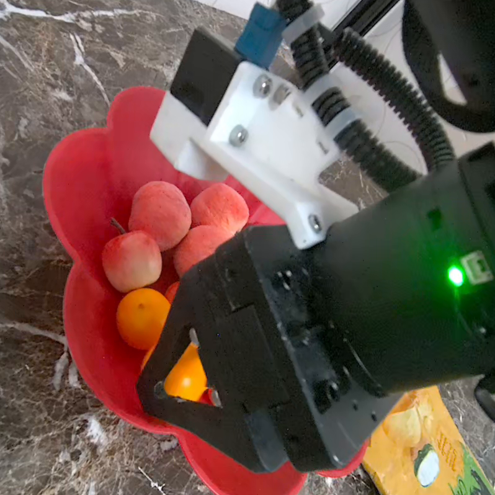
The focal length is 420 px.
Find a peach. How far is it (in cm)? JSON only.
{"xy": [158, 203], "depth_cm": 25.5}
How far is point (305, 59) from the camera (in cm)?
14.6
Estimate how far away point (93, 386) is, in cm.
17.9
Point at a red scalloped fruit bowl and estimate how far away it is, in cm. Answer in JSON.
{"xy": [100, 164], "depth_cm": 24.0}
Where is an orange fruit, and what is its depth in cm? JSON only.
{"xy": [141, 311], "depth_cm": 23.0}
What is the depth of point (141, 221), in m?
0.254
